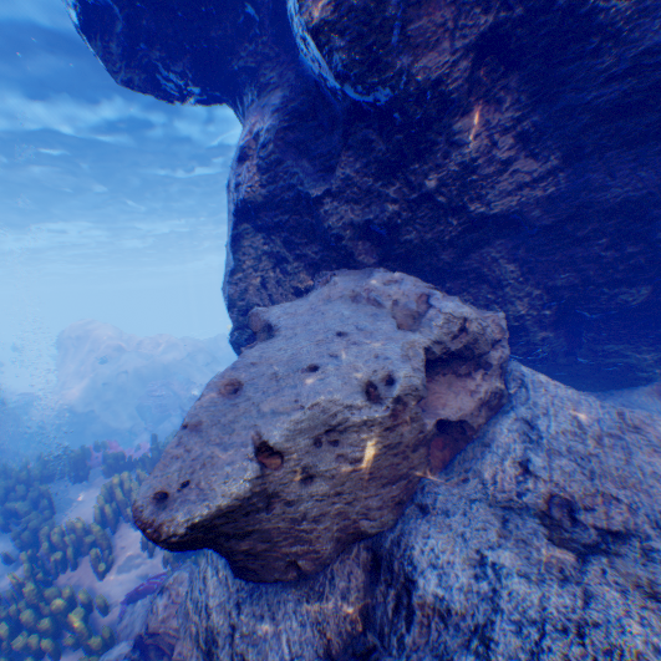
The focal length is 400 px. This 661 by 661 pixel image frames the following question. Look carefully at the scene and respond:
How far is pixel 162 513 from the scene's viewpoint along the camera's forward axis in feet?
8.42

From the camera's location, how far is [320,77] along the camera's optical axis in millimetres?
3889

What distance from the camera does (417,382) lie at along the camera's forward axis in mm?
3441

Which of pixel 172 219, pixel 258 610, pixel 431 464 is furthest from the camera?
pixel 172 219

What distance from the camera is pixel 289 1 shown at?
3.66 m

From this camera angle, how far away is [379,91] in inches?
144

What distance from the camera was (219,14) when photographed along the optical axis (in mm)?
4518

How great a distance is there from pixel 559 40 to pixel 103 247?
42273 mm

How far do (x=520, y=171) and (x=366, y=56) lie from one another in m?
1.93

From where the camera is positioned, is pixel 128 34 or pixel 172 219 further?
pixel 172 219

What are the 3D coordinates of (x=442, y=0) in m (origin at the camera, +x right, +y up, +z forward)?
(0.87, 2.59, 3.27)

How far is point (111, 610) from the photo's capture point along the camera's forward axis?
19.1ft

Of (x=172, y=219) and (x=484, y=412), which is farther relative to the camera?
(x=172, y=219)

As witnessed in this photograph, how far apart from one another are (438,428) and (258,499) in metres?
2.18

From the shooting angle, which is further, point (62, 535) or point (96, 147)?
point (96, 147)

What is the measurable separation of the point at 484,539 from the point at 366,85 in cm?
383

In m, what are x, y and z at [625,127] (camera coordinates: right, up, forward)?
(2.67, 1.83, 3.78)

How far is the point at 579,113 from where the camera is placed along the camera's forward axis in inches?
153

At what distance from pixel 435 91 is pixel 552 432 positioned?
3365mm

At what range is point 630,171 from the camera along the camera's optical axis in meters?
4.01

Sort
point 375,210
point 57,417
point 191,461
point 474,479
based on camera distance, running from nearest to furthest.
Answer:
1. point 191,461
2. point 474,479
3. point 375,210
4. point 57,417

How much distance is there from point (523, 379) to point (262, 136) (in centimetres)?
417

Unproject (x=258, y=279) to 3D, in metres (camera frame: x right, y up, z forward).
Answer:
(-1.00, 0.69, 5.44)
